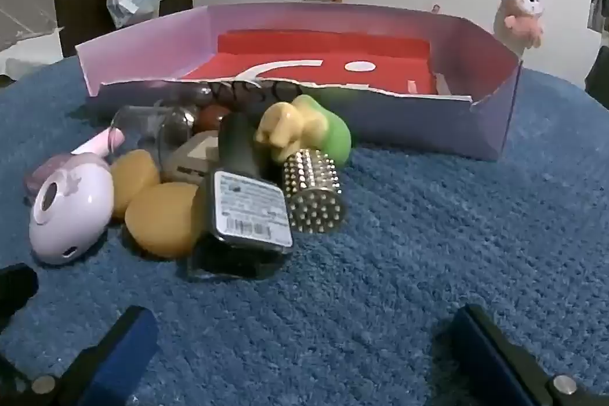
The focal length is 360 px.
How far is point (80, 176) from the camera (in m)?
0.126
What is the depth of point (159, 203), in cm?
14.0
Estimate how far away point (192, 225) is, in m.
0.133
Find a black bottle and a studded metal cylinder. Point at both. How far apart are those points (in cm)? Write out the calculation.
Black bottle: at (244, 199), depth ~ 12.4 cm
Studded metal cylinder: at (313, 188), depth ~ 13.9 cm
Difference across the image ~ 2.5 cm
Depth difference = 13.9 - 12.4 = 1.5 cm
Total distance = sqrt(difference across the image**2 + depth difference**2) = sqrt(2.5**2 + 1.5**2) = 2.9 cm
